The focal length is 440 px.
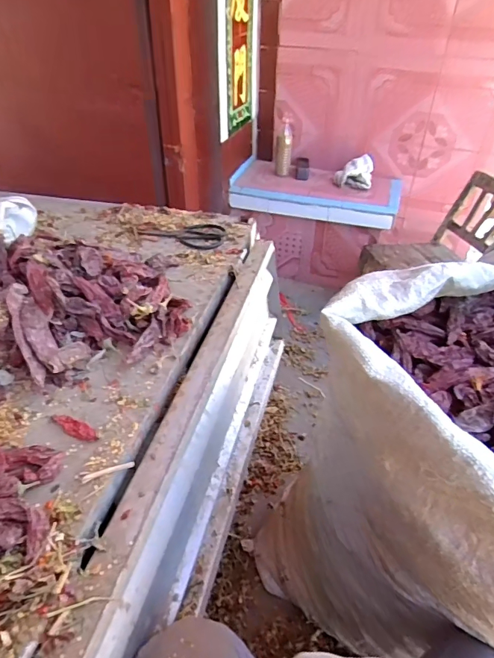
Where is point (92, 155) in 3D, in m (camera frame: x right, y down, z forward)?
(-0.558, -0.629, 1.590)

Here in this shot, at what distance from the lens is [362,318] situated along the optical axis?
0.476m

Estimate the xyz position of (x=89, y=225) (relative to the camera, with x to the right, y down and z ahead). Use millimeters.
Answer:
(-342, -224, 951)

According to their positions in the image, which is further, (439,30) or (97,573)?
(439,30)

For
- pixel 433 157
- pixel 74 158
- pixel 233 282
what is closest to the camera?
pixel 233 282

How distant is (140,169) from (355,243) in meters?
0.798

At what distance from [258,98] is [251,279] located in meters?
1.165

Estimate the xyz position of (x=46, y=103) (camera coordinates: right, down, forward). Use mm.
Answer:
(-724, -816, 1586)

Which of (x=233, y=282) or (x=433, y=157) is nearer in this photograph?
(x=233, y=282)

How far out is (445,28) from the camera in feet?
4.242

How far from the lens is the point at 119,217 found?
980mm

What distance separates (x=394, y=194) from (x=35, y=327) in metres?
1.291

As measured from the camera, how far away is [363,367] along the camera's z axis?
400 mm

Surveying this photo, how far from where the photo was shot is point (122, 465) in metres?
0.495

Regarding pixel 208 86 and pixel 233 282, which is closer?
pixel 233 282

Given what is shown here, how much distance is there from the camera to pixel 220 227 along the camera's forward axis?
935mm

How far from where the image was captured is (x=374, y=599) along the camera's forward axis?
2.212 feet

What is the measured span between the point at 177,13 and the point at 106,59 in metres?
0.331

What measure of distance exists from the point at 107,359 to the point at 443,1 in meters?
1.408

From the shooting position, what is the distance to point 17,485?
0.438 meters

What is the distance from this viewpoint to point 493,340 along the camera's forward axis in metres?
0.608

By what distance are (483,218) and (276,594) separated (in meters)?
1.125

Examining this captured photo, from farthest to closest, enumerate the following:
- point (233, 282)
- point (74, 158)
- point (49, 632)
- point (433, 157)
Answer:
point (74, 158) > point (433, 157) > point (233, 282) > point (49, 632)
